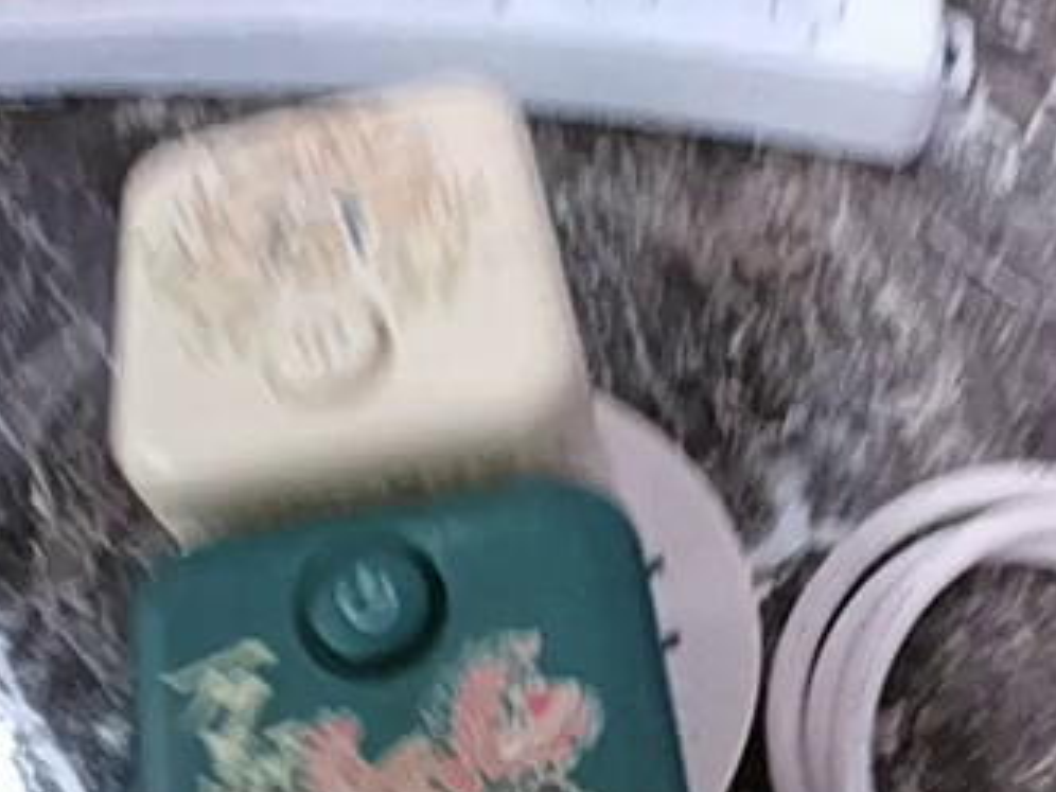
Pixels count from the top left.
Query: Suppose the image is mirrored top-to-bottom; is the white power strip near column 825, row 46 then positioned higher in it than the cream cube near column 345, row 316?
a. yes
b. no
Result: b
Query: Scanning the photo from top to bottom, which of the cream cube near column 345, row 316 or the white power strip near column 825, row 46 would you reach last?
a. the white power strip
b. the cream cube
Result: b
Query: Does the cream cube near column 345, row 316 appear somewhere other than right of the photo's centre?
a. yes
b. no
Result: a
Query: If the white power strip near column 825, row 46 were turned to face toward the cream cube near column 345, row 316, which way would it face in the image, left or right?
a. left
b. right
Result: a
